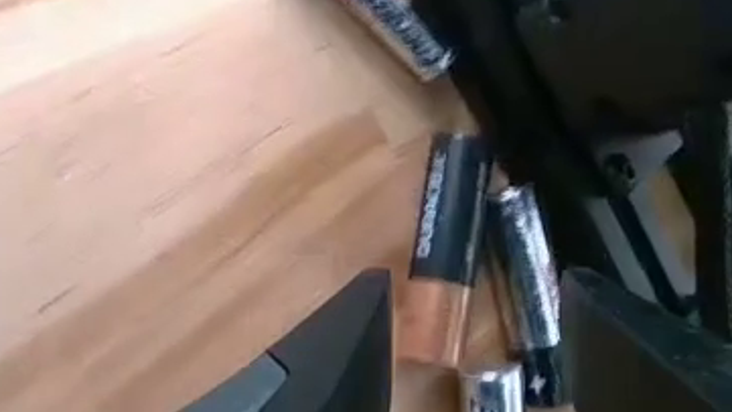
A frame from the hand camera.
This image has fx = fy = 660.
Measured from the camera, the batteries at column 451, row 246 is 139 millimetres away.
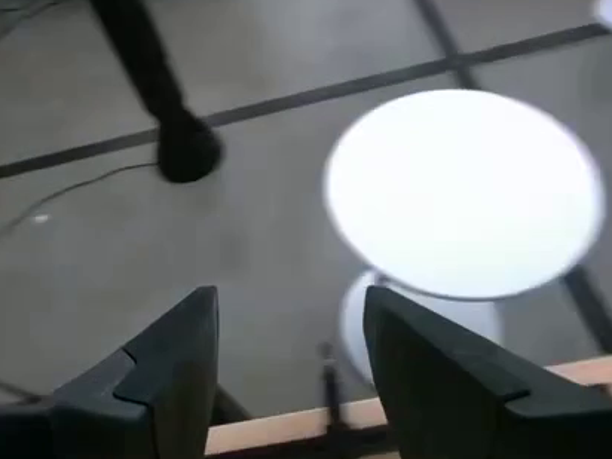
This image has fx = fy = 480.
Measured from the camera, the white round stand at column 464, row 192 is 570 millimetres away.
